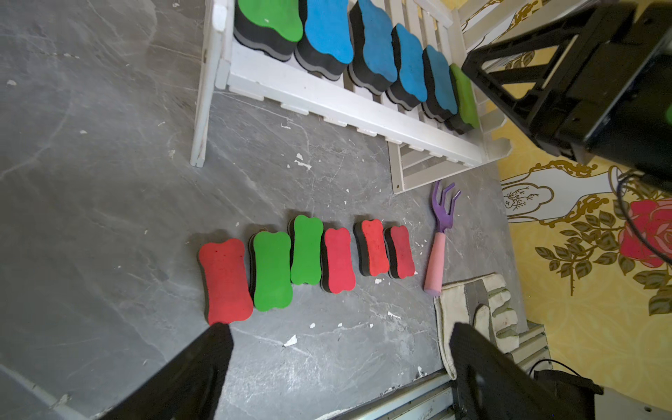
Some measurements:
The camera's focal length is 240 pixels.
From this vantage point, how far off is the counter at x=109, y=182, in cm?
19.7cm

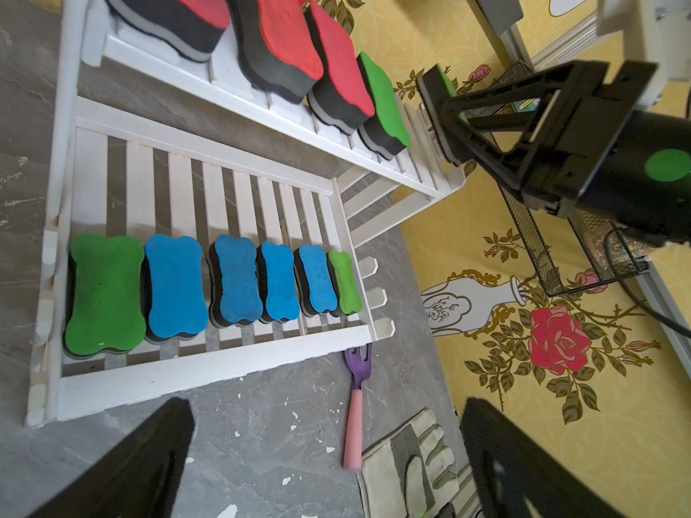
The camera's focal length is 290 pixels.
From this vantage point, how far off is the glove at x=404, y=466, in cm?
50.6cm

